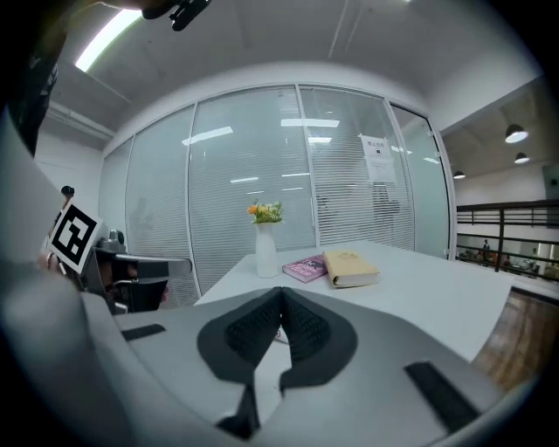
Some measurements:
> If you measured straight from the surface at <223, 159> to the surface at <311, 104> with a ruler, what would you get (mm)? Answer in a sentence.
In the real scene, the surface at <223, 159> and the surface at <311, 104> are separated by 1010 millimetres, point to point.
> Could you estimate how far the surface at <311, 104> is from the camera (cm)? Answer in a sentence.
The camera is separated from the surface at <311, 104> by 102.3 centimetres.
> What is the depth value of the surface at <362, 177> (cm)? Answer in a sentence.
The camera is separated from the surface at <362, 177> by 102.6 centimetres.
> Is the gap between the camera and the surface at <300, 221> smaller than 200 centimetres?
Yes
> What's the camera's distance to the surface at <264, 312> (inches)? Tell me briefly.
The surface at <264, 312> sits 3.1 inches from the camera.
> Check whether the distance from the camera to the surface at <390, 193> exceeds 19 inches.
Yes
